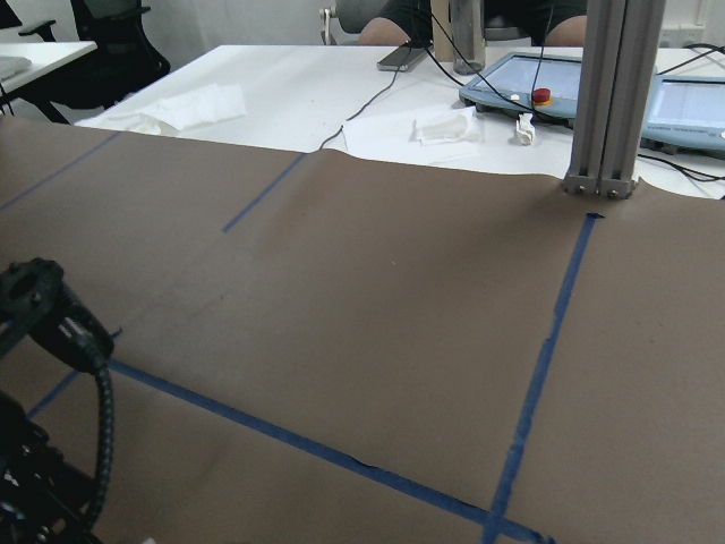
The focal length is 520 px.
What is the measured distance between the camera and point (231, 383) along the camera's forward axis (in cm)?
46.2

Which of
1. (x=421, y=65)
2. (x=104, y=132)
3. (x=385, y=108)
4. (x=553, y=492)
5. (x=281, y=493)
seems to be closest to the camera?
(x=553, y=492)

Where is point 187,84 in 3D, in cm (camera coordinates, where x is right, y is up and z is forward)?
(-46.7, 49.2, 138.7)

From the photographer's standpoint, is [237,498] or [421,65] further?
[421,65]

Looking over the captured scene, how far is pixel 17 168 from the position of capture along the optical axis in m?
0.897

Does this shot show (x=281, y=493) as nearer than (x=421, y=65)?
Yes

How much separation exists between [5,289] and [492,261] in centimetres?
40.8

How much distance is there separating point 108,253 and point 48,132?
20.38 inches

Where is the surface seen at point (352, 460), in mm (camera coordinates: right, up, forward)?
(-8, -141, 388)

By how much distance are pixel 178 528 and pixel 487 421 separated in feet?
0.776

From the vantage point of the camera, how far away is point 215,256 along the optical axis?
609mm

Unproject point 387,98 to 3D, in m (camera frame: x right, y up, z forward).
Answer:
(0.051, 0.366, 1.113)

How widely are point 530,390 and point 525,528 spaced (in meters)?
0.106

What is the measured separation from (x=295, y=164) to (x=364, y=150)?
0.246 m

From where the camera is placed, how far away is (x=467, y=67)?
44.47 inches

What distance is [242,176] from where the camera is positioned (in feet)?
2.441

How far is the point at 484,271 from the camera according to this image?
0.517m

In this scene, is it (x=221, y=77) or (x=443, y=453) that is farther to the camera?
(x=221, y=77)

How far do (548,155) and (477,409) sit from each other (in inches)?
22.21

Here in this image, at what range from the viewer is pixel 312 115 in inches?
43.74

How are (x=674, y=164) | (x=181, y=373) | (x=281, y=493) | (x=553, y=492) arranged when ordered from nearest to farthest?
1. (x=553, y=492)
2. (x=281, y=493)
3. (x=181, y=373)
4. (x=674, y=164)

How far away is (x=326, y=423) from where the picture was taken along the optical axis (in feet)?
1.364

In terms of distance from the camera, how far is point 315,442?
1.327ft
